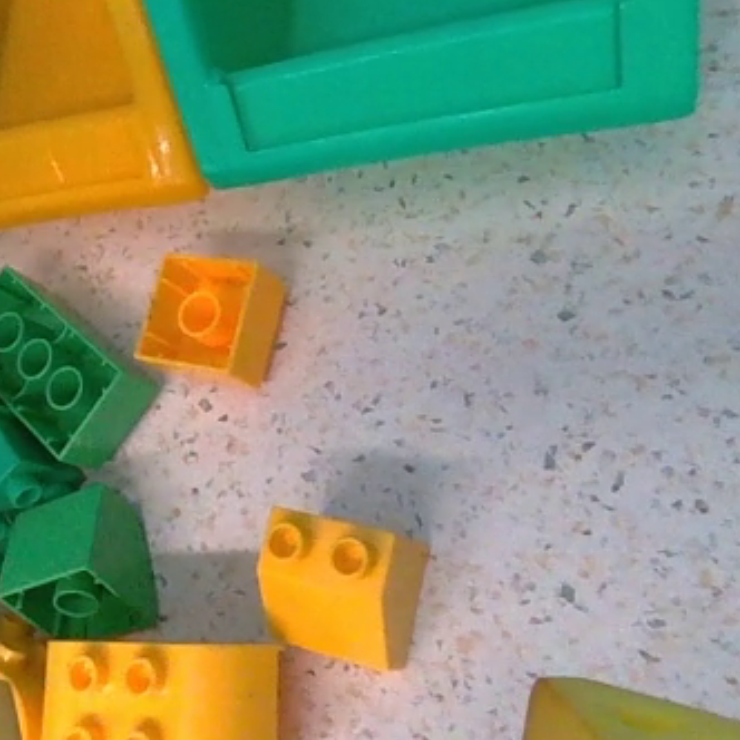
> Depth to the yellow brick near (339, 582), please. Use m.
0.195
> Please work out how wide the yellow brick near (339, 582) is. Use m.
0.038
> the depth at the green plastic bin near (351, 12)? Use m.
0.262
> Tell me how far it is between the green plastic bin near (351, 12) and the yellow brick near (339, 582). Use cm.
17.2
